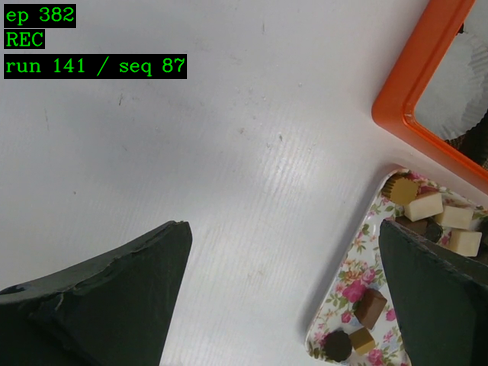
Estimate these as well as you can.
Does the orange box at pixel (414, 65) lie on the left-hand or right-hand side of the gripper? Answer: right
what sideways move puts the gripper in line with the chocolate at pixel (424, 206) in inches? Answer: right: 5.4
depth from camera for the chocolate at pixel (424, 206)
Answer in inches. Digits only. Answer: 12.7
